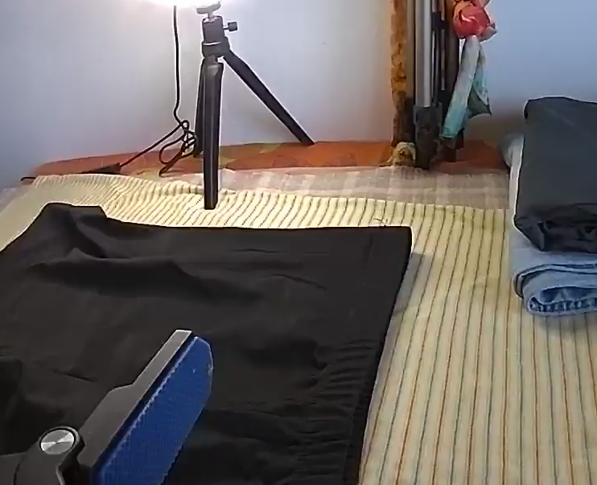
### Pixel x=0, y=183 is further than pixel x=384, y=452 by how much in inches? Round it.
24 inches

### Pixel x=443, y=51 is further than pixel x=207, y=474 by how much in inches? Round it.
8 inches

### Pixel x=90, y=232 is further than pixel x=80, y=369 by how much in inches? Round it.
6 inches

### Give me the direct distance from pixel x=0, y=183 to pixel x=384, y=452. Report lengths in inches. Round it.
37 inches

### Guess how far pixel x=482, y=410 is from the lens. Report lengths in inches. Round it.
10 inches

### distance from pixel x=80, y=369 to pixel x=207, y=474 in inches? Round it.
5 inches

